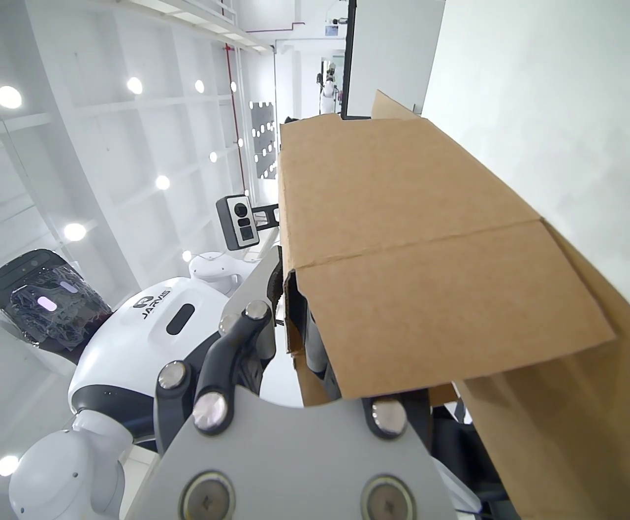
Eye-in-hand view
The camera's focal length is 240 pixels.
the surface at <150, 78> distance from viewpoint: 15 ft
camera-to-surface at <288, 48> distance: 19 ft
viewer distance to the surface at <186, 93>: 17 ft
